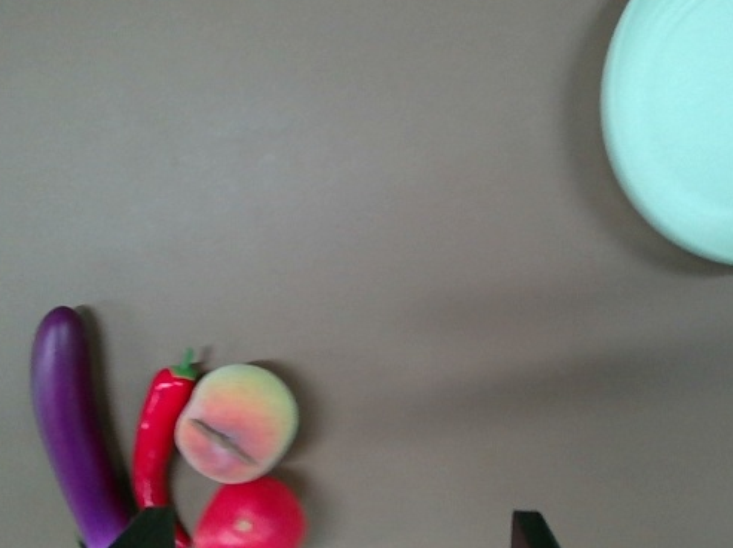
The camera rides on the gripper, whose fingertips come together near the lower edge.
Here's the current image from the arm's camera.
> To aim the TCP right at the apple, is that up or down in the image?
Down, in its own frame.
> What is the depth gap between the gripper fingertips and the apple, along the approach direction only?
Still 21.9 cm.
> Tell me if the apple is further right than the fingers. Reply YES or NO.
NO
